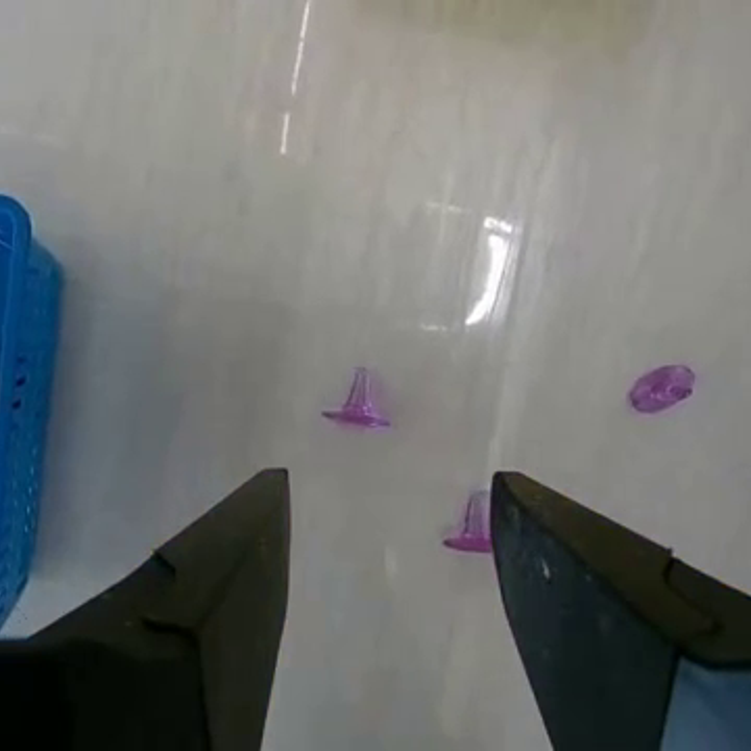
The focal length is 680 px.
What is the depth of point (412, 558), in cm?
25.6
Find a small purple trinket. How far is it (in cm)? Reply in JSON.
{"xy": [662, 389], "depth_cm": 24.9}
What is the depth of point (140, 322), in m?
0.252
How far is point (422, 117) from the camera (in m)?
0.243
